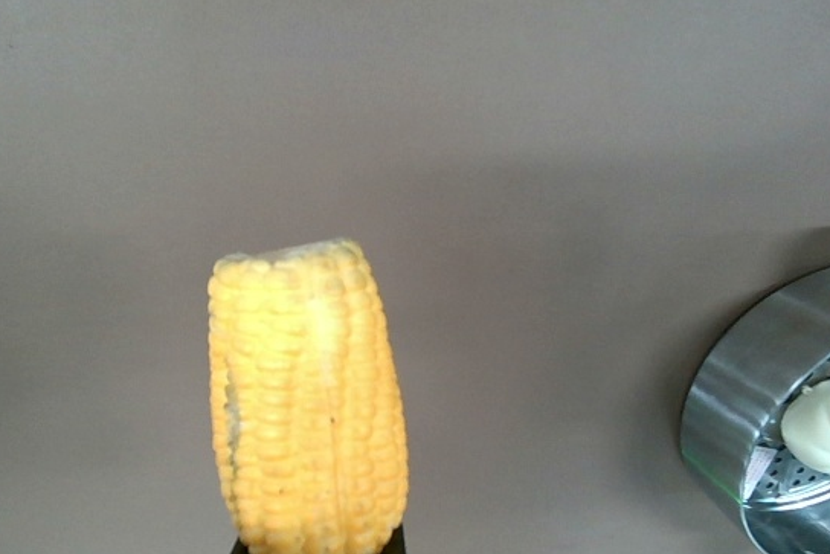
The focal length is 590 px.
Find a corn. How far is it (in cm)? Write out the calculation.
Location: (308, 429)
Edges: (221, 485), (406, 464)
Apparent size = √((406 - 221)² + (485 - 464)²) = 186 px
Physical size ≈ 4.1 cm
Distance = focal length · physical size / apparent size = 590 · 4.1 / 186 = 13.0 cm
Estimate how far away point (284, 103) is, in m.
0.358
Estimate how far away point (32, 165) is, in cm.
35.8
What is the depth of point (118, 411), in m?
0.432
